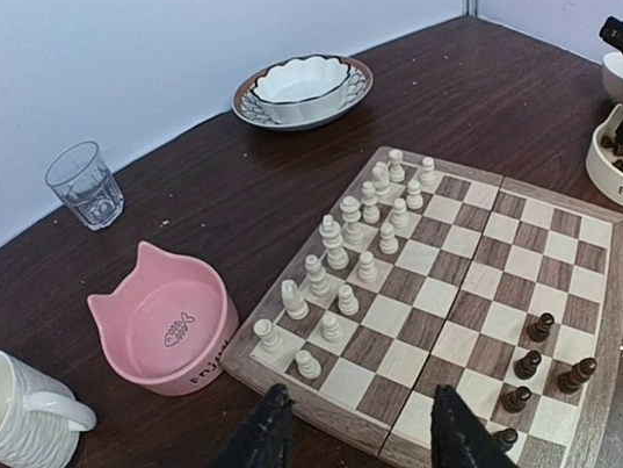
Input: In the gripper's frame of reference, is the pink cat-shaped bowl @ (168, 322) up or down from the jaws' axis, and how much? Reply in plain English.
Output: In the gripper's own frame, the vertical correction needed to align with the pink cat-shaped bowl @ (168, 322) is 15 centimeters down.
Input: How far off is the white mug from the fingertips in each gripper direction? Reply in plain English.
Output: Approximately 25 centimeters to the left, 16 centimeters down and 5 centimeters forward.
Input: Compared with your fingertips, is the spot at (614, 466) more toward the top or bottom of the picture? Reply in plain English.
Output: The spot at (614, 466) is nearer the bottom of the picture than the fingertips.
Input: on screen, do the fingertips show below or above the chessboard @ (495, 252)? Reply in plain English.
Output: The fingertips appear below the chessboard @ (495, 252) in the frame.
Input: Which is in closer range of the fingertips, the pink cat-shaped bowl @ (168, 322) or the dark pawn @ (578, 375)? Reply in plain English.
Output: Looks like the dark pawn.
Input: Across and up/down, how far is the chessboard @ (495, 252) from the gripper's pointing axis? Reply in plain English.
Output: The sideways and vertical offset from the gripper's axis to the chessboard @ (495, 252) is 12 centimeters to the right and 9 centimeters down.
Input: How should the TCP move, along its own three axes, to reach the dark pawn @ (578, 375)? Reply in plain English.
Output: In the end effector's own frame, reaching the dark pawn @ (578, 375) takes a move of 14 centimeters to the right, 10 centimeters down and 8 centimeters forward.
